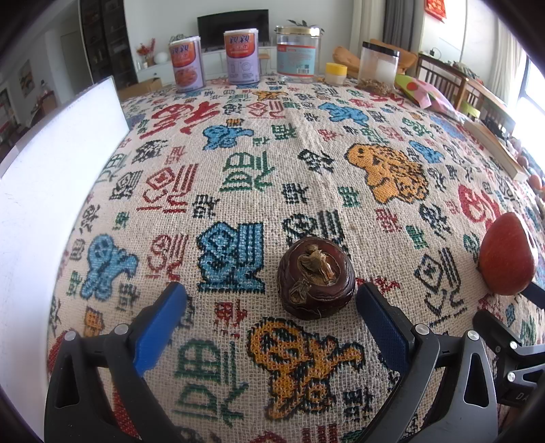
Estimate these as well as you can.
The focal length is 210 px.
> How far is the black-lidded container near (378, 68) from where the picture was taken?
A) 304 mm
B) 463 mm
A) 304 mm
> How much distance separates the camera from the yellow-lidded pot near (336, 73)?
A) 722 mm
B) 332 mm
C) 153 mm
B) 332 mm
> Verify: the surface at (393, 215) has smaller depth from the camera than the surface at (219, 136).
A) No
B) Yes
B) Yes
> Next: the surface at (441, 292) or the surface at (339, 142), which is closer to the camera?
A) the surface at (441, 292)
B) the surface at (339, 142)
A) the surface at (441, 292)
> Looking at this photo, what's the depth of the surface at (291, 148)?
A) 292 mm
B) 130 mm
C) 195 mm
D) 439 mm
C) 195 mm
> Give an estimate of the distance between the surface at (219, 136) and the black-lidded container near (378, 68).
A) 377 mm
B) 230 mm
A) 377 mm
> Where along the depth axis is the surface at (206, 373), counting from the camera?
A) 162 mm
B) 307 mm
C) 85 mm
D) 45 mm
C) 85 mm
> What depth does the camera see the surface at (115, 223) at?
A) 144 mm
B) 258 mm
C) 45 mm
D) 81 mm
A) 144 mm
